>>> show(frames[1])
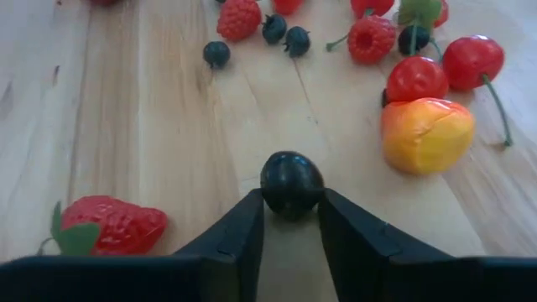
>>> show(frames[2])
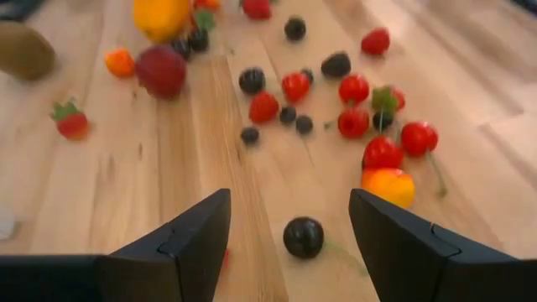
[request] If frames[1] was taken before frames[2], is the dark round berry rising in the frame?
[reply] yes
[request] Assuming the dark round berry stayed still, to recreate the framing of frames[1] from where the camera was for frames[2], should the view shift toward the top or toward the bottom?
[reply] toward the top
